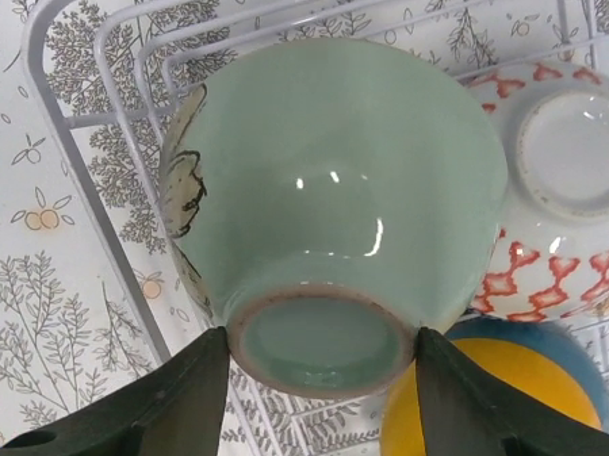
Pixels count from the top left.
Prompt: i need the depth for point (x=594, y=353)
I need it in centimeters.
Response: 31.2 cm

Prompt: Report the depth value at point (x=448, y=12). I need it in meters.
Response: 0.262 m

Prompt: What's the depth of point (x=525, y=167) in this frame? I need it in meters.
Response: 0.188 m

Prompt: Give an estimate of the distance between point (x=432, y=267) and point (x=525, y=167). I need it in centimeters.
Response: 7.4 cm

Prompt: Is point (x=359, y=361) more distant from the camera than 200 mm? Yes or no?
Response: No

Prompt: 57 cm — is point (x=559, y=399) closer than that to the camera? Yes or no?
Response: Yes

